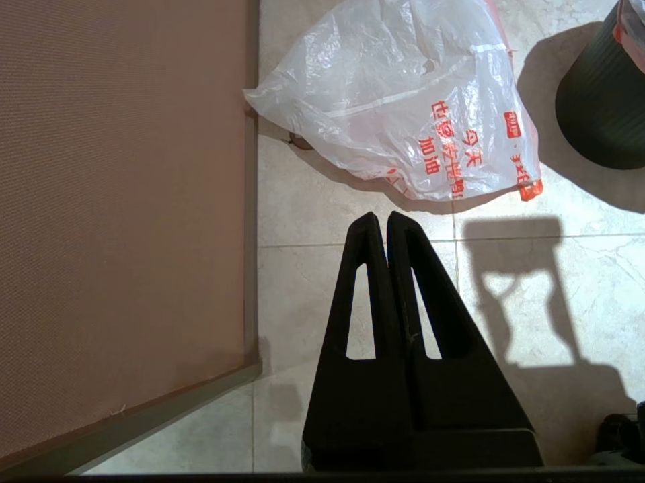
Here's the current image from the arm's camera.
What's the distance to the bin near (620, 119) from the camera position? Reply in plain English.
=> It's about 21.8in away.
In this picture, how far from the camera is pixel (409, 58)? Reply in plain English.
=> Depth: 25.8in.
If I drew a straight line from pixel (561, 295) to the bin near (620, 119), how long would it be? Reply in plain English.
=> Roughly 10.0in.
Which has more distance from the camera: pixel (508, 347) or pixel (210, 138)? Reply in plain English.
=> Pixel (508, 347), it's more distant.
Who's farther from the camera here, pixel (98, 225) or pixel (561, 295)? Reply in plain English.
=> Pixel (561, 295) is deeper.
